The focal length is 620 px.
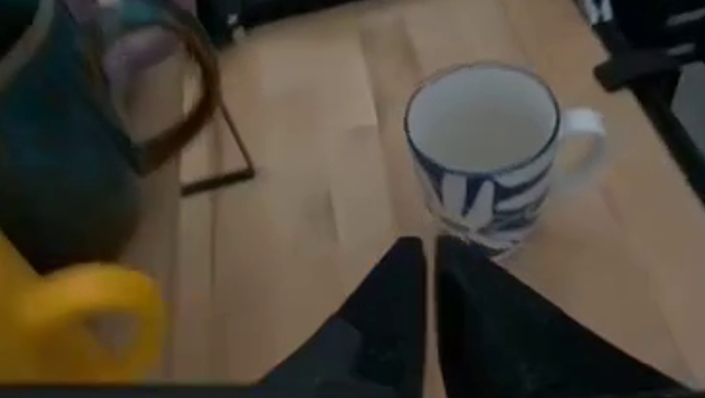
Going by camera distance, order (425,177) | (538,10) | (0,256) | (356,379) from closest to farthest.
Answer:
(356,379)
(0,256)
(425,177)
(538,10)

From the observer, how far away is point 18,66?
0.196m

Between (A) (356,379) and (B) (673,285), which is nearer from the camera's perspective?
(A) (356,379)

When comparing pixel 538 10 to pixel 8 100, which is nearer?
pixel 8 100

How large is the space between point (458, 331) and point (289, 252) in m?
0.360

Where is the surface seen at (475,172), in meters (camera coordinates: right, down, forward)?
(0.064, -0.014, 0.318)

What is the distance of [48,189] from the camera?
0.224 metres

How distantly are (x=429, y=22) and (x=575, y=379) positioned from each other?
0.540 m

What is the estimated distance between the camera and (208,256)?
0.452 metres

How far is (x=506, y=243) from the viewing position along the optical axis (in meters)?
0.382

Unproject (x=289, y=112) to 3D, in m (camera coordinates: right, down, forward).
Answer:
(-0.053, -0.074, 0.526)

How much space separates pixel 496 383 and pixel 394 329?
0.51 inches

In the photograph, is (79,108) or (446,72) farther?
(446,72)

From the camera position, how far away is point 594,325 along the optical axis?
0.368 metres

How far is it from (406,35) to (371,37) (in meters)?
0.032

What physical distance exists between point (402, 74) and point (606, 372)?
48.6 centimetres

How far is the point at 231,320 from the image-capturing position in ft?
1.369

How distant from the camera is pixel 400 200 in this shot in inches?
17.73

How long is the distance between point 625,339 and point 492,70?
175 mm

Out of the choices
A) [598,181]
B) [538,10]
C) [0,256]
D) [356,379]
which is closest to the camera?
[356,379]

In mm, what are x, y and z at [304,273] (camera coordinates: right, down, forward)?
(-32, 50, 428)

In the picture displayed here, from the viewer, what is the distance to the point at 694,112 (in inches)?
58.71

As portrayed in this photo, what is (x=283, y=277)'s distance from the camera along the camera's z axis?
1.412ft
